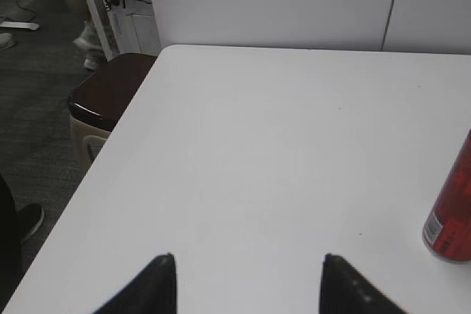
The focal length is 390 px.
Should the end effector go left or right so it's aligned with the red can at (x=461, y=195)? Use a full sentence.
From the hand's current position, the red can at (x=461, y=195) is to the right.
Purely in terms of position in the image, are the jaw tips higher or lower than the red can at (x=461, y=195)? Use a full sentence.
The jaw tips are lower in the image.
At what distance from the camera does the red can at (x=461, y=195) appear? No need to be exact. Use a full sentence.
Judging by eye, the red can at (x=461, y=195) is 315 mm from the camera.
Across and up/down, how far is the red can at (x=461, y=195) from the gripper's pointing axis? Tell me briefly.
Go 174 mm right and 51 mm down.
